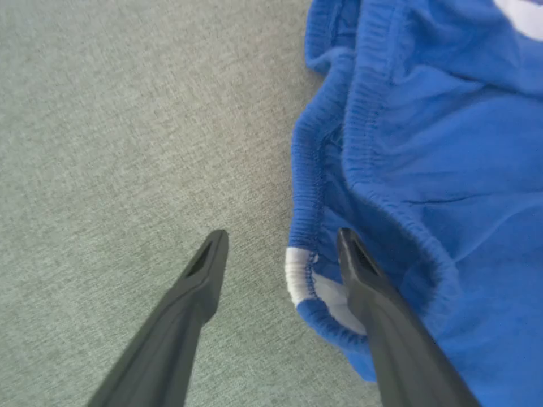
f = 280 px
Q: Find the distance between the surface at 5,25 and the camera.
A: 0.164 m.
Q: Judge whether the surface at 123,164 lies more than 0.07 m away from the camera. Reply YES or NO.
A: YES.
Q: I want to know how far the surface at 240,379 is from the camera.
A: 0.125 m.
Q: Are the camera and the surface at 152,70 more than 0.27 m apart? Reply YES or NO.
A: NO.
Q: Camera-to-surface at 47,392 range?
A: 0.124 m.
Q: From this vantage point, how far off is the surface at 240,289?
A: 0.128 m.
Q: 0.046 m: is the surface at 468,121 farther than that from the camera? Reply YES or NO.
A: YES.
